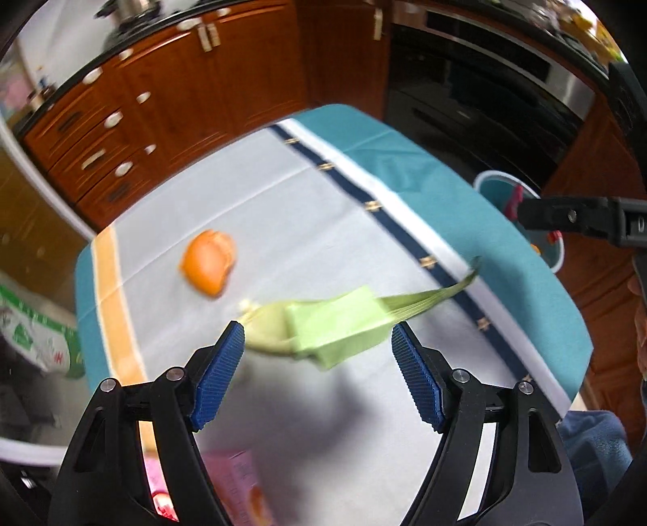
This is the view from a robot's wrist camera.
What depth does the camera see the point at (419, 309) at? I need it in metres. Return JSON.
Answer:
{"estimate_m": 0.203}
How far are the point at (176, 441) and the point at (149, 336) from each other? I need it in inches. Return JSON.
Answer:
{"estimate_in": 9.2}
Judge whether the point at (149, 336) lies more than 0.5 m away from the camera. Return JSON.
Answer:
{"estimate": false}
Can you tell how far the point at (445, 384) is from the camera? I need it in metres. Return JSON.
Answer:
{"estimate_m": 0.069}
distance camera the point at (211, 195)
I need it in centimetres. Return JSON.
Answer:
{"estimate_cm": 31.0}
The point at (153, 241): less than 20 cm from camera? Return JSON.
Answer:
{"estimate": false}
